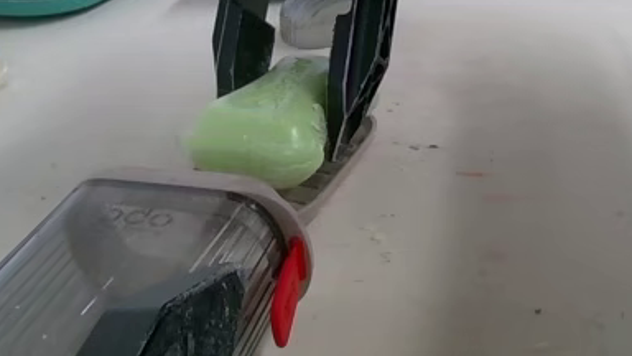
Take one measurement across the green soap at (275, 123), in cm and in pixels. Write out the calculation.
Real size ≈ 4.2 cm
Endpoints: (198, 123), (325, 123)
Size in the image = 325 - 198 = 127 px
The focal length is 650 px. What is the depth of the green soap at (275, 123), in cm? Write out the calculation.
Depth = focal length × real size / size in the image = 650 × 4.2 / 127 = 21.5 cm
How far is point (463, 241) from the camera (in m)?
0.218
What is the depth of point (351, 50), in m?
0.224
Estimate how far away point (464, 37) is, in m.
0.378
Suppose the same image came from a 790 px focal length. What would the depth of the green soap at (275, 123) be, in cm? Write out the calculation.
Depth = focal length × real size / size in the image = 790 × 4.2 / 127 = 26.1 cm
